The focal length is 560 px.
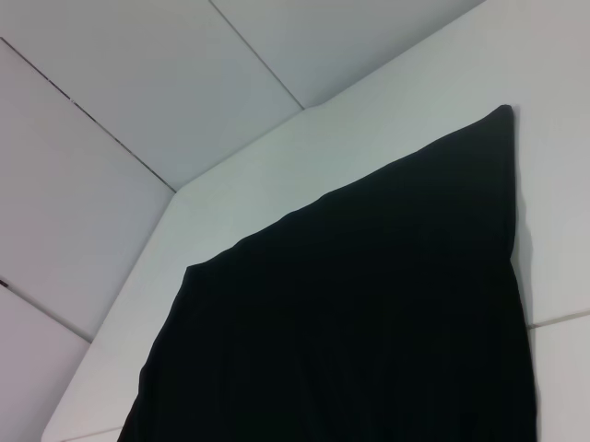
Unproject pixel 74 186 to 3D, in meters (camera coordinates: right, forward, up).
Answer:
(-0.429, 1.063, 0.068)

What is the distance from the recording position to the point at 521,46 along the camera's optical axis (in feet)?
2.122

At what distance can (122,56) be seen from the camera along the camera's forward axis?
3.270 ft

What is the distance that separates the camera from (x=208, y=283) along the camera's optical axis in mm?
795

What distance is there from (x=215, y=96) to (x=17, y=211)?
39.6 cm

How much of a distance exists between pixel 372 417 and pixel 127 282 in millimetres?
755

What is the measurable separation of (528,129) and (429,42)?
0.352 meters

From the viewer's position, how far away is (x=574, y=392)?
1.105 ft

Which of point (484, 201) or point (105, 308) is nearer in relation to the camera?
point (484, 201)

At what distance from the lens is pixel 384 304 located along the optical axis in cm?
50.5

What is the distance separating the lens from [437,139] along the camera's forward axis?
63.5cm

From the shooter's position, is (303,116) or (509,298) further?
(303,116)

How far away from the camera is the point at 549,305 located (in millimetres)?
389

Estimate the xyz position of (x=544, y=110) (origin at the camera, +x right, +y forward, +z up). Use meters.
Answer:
(0.233, 0.538, 0.106)

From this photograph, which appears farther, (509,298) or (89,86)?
(89,86)

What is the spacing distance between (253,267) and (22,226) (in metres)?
0.478

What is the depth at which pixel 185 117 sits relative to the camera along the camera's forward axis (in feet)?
3.546

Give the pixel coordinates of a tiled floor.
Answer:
(111,84)
